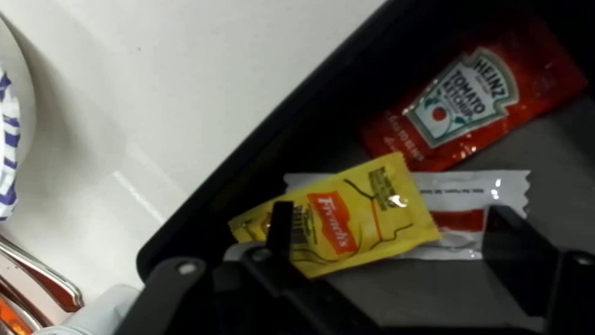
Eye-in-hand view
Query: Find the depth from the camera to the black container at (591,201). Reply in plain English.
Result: The camera is separated from the black container at (591,201) by 15.4 cm.
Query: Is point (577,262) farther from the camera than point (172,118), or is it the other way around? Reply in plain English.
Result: Of point (577,262) and point (172,118), the more distant from the viewpoint is point (172,118).
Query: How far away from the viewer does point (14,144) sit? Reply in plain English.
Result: Along the camera's viewing axis, point (14,144) is 18.4 cm out.
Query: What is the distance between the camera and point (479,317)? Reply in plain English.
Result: Point (479,317) is at a depth of 18.0 cm.
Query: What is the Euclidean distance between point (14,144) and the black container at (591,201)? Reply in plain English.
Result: Straight-line distance, point (14,144) to the black container at (591,201): 22.4 cm.
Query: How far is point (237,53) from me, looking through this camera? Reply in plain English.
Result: The camera sees point (237,53) at a depth of 18.2 cm.
